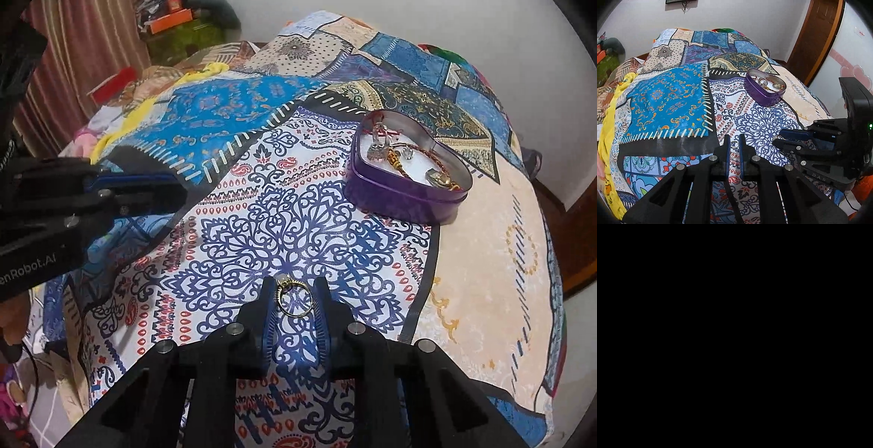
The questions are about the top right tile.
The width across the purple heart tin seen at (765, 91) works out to 88 millimeters.
